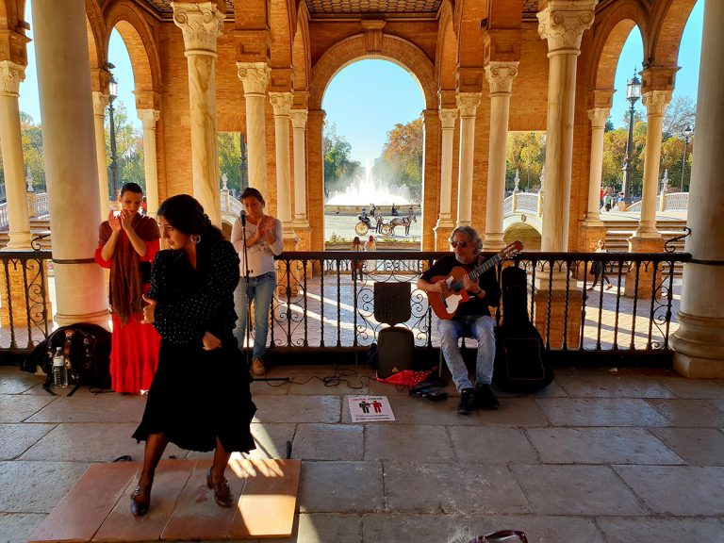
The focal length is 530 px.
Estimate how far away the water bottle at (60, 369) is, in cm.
468.4
